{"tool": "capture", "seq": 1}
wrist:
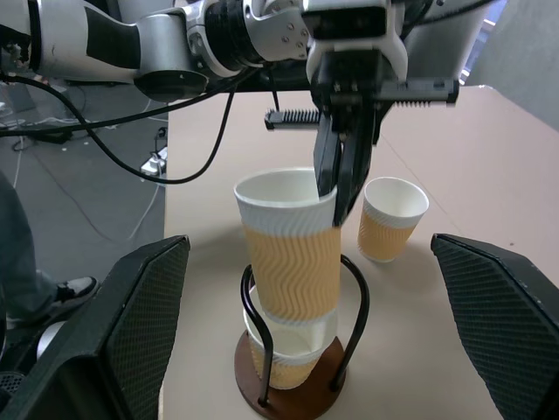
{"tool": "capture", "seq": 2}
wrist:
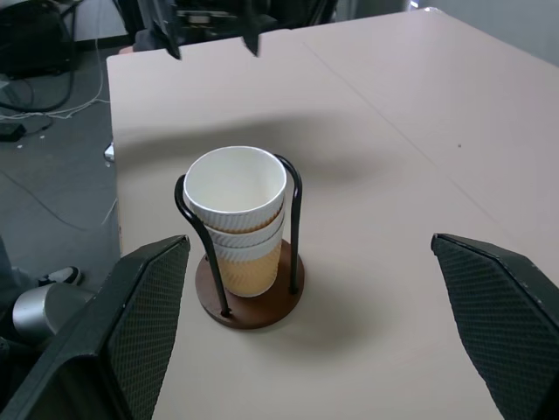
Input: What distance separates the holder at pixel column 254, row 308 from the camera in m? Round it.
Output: 0.31
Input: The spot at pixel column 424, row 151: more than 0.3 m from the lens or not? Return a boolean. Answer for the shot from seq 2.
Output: True
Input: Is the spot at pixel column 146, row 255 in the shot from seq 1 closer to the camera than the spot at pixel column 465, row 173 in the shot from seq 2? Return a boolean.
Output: True
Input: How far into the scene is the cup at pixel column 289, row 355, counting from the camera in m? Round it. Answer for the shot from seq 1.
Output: 0.24
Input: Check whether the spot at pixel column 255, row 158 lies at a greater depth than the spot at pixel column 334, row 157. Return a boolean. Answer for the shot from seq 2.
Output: False
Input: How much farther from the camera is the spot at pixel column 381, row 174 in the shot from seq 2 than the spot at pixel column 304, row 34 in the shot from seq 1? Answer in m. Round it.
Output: 0.18
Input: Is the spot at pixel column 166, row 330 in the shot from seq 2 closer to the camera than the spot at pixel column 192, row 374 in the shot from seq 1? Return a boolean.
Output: True
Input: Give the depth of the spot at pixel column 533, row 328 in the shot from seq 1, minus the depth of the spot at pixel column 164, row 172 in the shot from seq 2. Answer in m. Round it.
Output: -0.38
